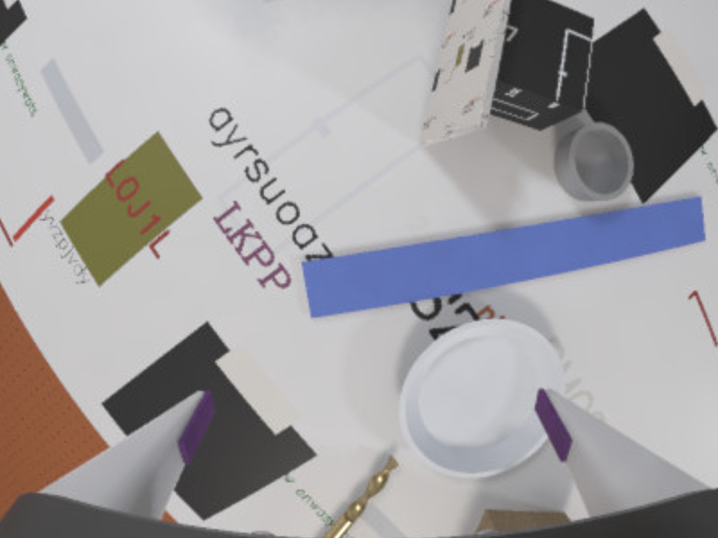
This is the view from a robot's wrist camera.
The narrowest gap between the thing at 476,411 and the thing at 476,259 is 19mm.
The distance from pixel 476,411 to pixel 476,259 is 95mm.
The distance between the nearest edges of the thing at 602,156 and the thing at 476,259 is 9mm.
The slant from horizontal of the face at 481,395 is 0°.
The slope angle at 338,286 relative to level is 0°.
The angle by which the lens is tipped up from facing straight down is 6°.
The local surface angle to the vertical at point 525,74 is 90°.
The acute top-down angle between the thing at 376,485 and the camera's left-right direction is 58°.
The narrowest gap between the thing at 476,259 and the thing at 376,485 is 96mm.
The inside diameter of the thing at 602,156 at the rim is 39mm.
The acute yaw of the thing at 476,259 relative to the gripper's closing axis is 8°.
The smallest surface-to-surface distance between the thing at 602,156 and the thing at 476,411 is 83mm.
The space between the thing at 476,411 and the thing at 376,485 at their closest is 15mm.
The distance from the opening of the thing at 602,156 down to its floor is 18mm.
